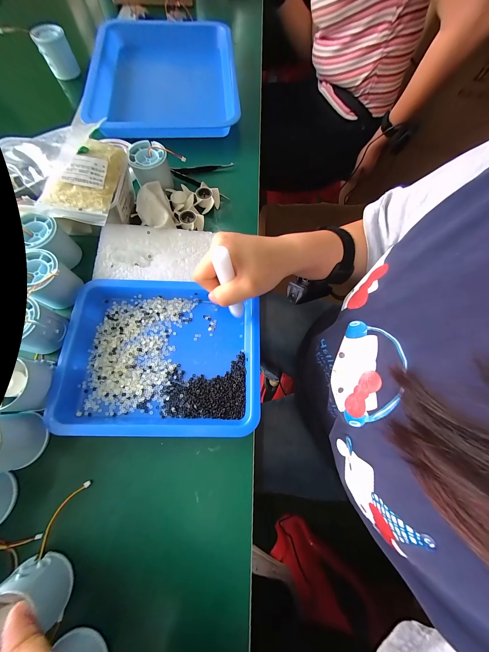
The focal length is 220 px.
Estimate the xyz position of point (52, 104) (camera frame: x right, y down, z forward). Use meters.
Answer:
(-0.806, -0.931, 0.920)

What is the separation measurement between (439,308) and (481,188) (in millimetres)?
92

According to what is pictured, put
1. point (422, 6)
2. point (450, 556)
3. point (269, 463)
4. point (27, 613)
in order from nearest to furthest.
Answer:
point (450, 556)
point (27, 613)
point (269, 463)
point (422, 6)

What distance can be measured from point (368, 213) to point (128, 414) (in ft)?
1.217

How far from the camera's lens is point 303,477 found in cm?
36.6

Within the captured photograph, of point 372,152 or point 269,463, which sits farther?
point 372,152

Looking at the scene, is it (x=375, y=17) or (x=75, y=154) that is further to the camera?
(x=375, y=17)

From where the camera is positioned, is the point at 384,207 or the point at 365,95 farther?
the point at 365,95

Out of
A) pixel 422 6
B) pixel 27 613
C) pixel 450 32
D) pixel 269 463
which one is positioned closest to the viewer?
pixel 27 613

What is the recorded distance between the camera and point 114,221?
0.954 ft

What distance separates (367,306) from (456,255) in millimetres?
68

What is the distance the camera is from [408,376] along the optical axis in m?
0.162

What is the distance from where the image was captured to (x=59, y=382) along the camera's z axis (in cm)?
23.8

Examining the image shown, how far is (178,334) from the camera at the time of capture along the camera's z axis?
0.276 meters

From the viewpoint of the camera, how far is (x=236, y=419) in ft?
0.792

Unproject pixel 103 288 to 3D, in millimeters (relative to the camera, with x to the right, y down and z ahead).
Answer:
(-174, -46, 271)

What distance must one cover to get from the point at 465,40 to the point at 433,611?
82.3 cm

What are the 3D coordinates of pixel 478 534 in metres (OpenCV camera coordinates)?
(0.122, 0.109, 0.114)

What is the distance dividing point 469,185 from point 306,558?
97.9 cm

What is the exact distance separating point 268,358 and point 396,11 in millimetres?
783

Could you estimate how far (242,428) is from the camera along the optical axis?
0.223 metres

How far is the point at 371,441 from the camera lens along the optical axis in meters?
0.173

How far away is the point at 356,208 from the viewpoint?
773mm
